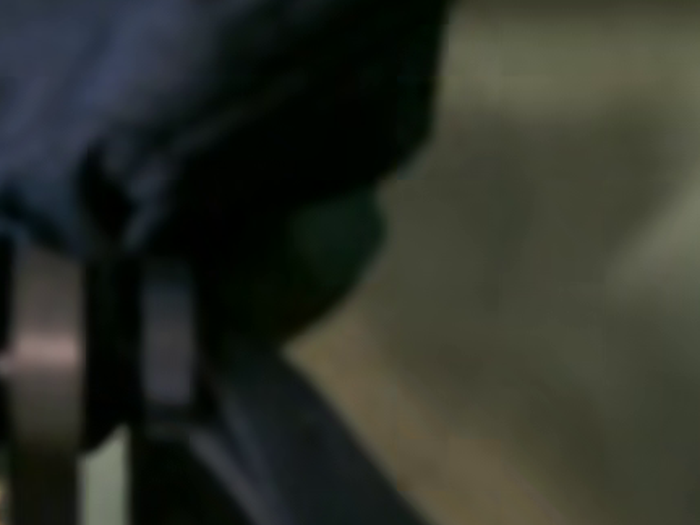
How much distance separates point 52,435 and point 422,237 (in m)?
0.077

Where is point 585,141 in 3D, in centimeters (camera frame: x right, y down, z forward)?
(3.3, -1.7, 14.9)

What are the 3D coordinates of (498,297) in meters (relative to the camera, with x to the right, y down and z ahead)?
(0.021, 0.006, 0.148)

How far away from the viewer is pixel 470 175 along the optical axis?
0.492 feet

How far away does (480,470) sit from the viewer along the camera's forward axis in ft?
0.475

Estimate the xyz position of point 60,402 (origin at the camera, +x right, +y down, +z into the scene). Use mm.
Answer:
(-29, 14, 87)

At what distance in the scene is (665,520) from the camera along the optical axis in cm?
14.2

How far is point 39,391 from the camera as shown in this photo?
8.6 cm

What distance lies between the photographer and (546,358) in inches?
5.75

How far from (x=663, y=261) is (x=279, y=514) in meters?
0.092

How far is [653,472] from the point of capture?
0.143 metres

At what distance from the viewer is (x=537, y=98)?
5.92 inches

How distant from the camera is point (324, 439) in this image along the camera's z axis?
0.264 ft

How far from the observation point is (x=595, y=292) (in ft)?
0.481
